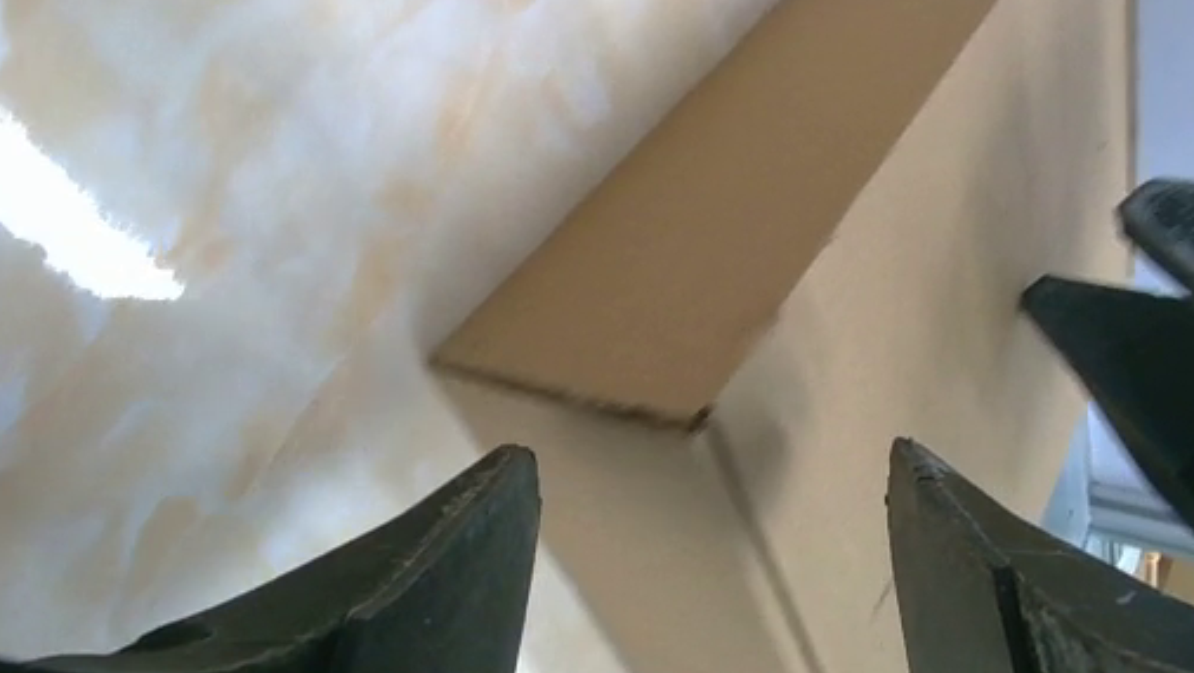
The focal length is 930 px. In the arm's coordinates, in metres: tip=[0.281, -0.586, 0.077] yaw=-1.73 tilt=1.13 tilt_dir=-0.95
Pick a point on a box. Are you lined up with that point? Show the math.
Box: pixel (777, 296)
Going straight down, the gripper lands at: (709, 464)
Error right in the image ≈ 0.010 m
Error up in the image ≈ 0.027 m
Image right, in the arm's axes = (cos(yaw), sin(yaw)) = (cos(-1.73), sin(-1.73)) = (-0.159, -0.987)
Image up, in the arm's axes = (-sin(yaw), cos(yaw)) = (0.987, -0.159)
Move = error right × image right + error up × image up = 0.010 × (-0.159, -0.987) + 0.027 × (0.987, -0.159) = (0.025, -0.014) m
Target = tip + move = (0.281, -0.586) + (0.025, -0.014) = (0.306, -0.600) m
Length of the move = √(0.025² + (-0.014)²) = 0.029 m
Lined up (within 0.02 m)? 0.029 ≥ 0.02, so no
